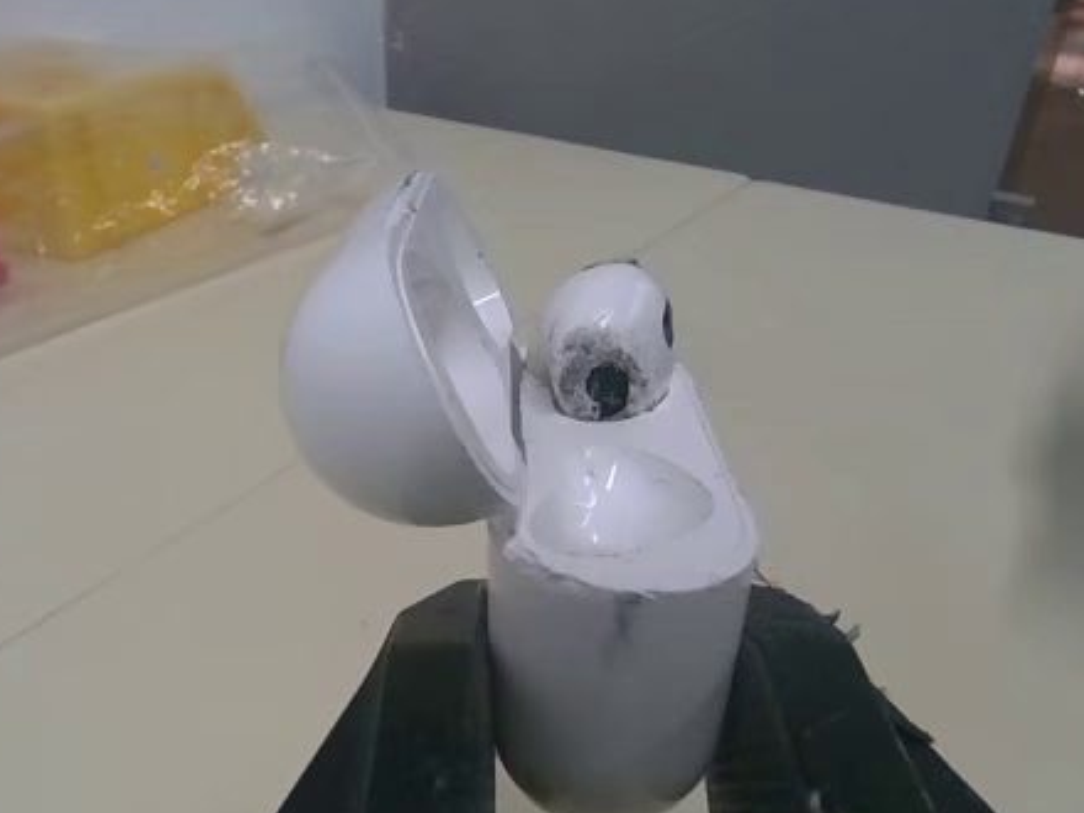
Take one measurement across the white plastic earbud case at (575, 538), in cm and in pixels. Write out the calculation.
Real span ≈ 5.0 cm
Edges: (364, 213), (713, 750)
Span in pixels = √((713 - 364)² + (750 - 213)²) = 640 px
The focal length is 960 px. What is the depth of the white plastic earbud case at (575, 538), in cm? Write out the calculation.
Depth = focal length × real span / span in pixels = 960 × 5.0 / 640 = 7.5 cm
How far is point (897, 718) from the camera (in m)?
0.069
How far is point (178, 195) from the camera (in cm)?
50.0
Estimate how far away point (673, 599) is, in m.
0.066
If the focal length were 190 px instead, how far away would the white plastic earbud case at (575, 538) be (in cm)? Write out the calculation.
Depth = focal length × real span / span in pixels = 190 × 5.0 / 640 = 1.5 cm
